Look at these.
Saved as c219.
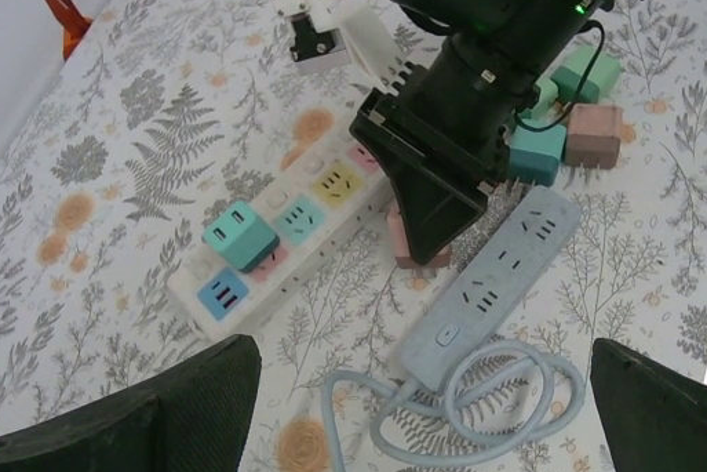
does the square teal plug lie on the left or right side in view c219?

left

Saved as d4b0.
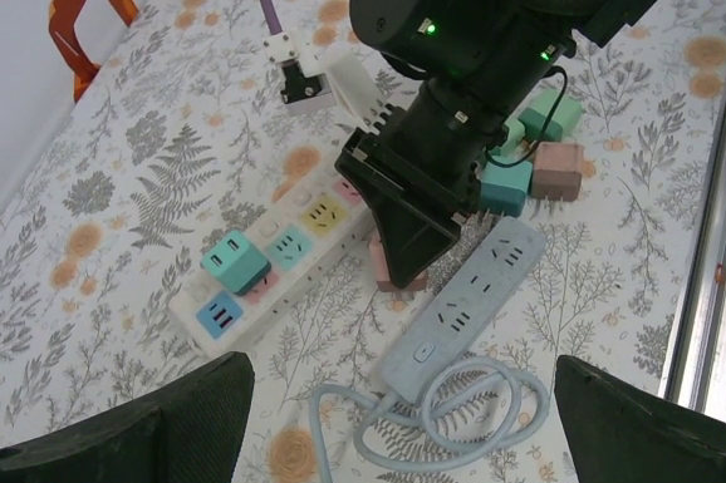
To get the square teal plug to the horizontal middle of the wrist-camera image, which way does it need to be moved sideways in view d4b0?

right

